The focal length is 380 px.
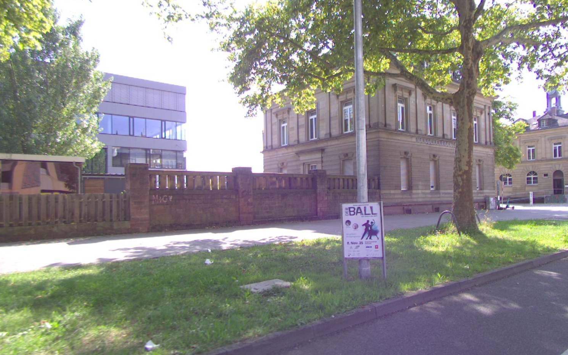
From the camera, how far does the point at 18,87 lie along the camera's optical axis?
75.0ft

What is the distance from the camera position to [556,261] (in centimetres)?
773

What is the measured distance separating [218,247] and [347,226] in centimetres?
457

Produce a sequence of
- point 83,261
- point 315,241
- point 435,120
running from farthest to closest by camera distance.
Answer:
point 435,120
point 315,241
point 83,261

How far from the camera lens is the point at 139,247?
10.2m

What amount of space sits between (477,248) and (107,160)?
45100 millimetres

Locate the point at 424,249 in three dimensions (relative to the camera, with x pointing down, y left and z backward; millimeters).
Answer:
(1634, -3289, -8778)

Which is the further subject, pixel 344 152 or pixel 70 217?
pixel 344 152

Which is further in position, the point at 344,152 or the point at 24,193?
the point at 344,152

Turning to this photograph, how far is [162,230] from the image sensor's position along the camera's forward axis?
14618mm

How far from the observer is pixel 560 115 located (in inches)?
2126

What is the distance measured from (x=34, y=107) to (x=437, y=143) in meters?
25.3

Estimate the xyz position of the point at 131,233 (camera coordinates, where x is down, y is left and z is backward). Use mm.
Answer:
(1947, 5541, -13928)

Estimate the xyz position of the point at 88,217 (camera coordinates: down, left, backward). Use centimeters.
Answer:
(134, 683, -1348)

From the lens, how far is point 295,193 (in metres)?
19.2

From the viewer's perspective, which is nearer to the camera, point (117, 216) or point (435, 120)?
point (117, 216)

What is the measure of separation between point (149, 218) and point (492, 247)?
11.7m

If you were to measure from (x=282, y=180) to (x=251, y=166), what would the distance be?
2049mm

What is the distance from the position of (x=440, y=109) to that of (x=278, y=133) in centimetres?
1283

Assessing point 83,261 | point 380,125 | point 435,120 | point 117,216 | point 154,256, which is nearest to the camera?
point 83,261

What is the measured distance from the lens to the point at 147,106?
161 feet

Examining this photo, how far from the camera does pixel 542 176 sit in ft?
175

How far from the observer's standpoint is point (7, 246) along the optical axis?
10747 millimetres
